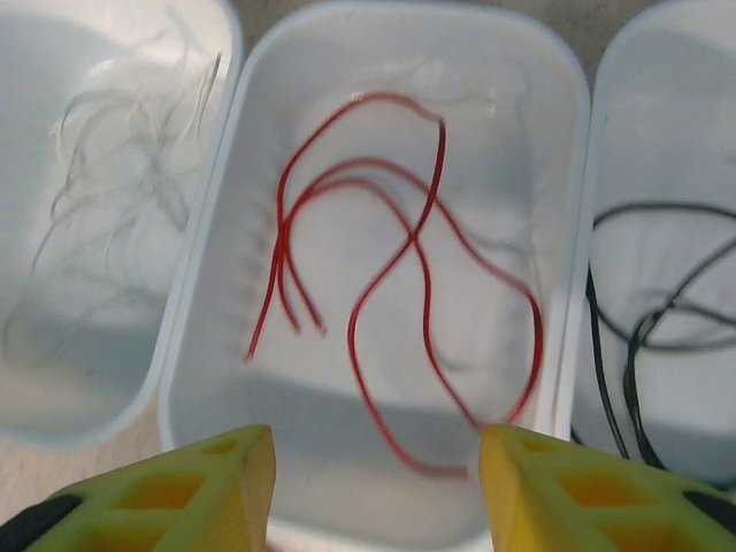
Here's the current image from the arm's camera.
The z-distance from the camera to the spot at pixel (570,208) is 7.3 inches.
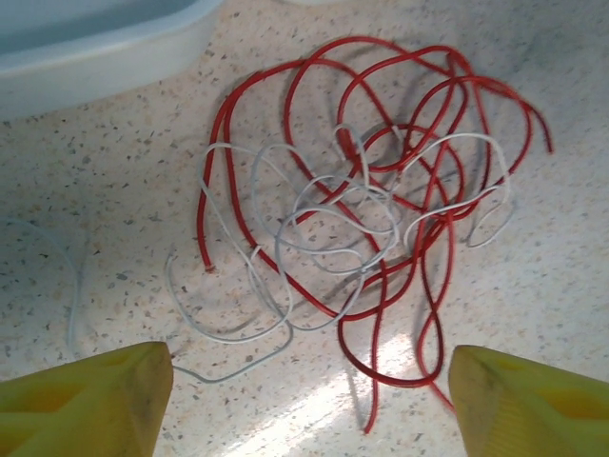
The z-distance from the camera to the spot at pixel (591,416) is 2.6 inches.
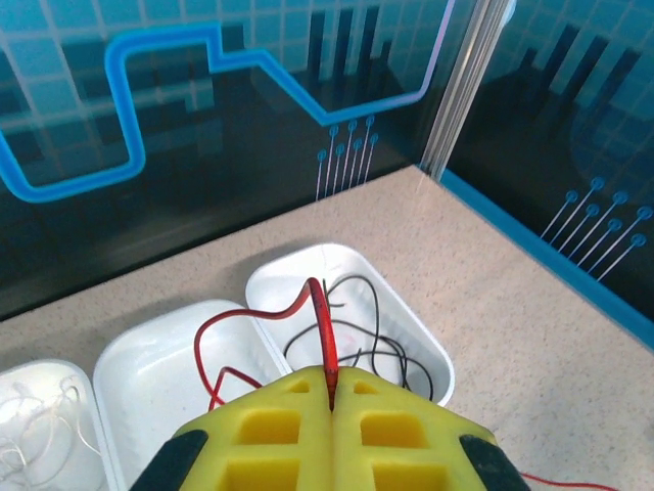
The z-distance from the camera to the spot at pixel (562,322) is 22.4 inches.
